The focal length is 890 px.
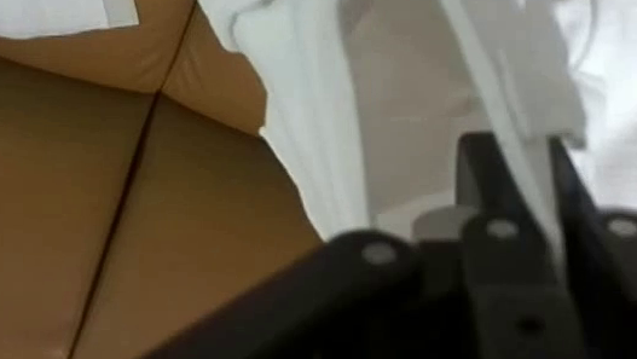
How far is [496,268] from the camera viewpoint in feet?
0.392

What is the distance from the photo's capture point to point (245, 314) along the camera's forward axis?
110 mm

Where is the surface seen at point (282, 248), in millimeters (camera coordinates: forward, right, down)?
(1145, -45, 87)

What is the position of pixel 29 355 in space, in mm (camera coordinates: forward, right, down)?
(1032, -324, 197)

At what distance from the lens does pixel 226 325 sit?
108mm

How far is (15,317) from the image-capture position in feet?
3.397

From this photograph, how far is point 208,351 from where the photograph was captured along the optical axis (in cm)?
10.3

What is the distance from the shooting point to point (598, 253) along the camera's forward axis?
0.124 metres

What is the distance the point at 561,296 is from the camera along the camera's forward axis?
10.5cm

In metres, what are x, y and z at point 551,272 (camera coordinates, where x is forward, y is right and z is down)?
(0.120, 0.032, 0.012)

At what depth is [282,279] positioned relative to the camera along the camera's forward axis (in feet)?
0.382

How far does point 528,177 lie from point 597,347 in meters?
0.034

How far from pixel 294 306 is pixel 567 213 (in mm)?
51

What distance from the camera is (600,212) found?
0.136 meters
